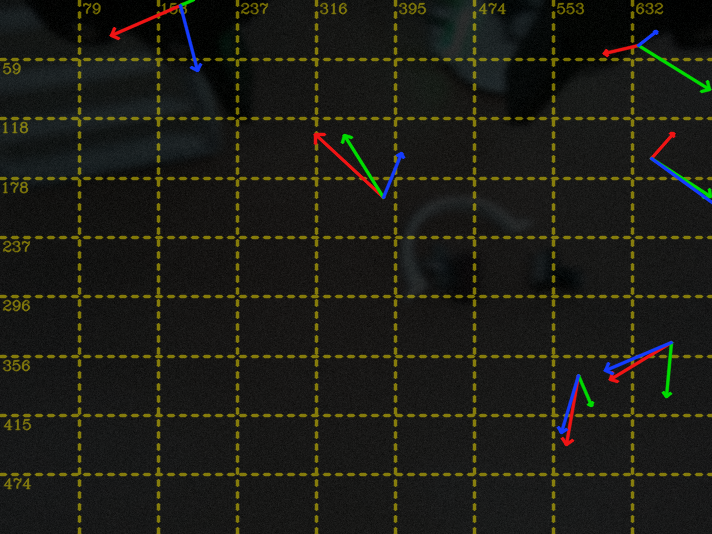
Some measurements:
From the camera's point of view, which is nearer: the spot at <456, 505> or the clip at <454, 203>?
spot at <456, 505>
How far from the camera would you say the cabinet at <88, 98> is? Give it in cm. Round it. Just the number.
51
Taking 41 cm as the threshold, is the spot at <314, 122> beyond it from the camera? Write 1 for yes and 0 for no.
1
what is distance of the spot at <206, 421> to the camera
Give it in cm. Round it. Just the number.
46
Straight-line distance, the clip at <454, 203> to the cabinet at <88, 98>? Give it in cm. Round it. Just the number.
47
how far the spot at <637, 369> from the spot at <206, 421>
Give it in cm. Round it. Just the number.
50
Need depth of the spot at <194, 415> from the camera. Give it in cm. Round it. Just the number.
46
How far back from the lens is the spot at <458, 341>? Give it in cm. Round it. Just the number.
51
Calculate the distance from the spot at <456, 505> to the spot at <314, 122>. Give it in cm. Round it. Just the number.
52
